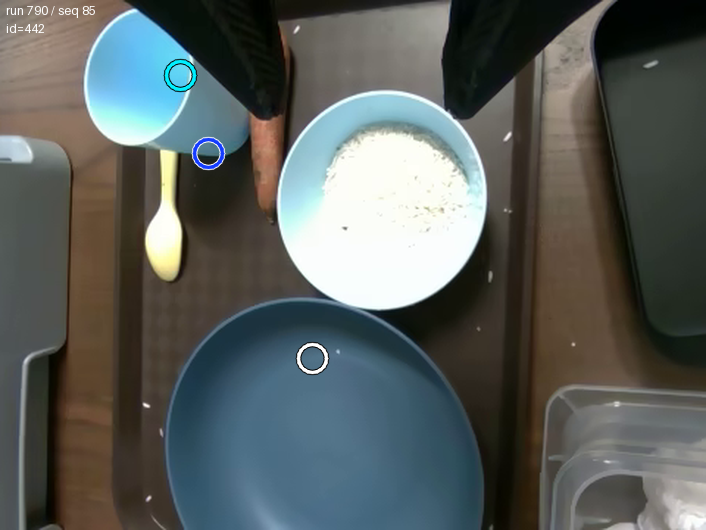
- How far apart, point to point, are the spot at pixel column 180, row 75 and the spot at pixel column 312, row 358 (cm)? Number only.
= 21.0
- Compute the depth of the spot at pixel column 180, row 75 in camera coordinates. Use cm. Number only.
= 32.5
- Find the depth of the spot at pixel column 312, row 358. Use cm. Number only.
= 32.0
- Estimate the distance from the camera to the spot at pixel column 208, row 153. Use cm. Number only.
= 32.9
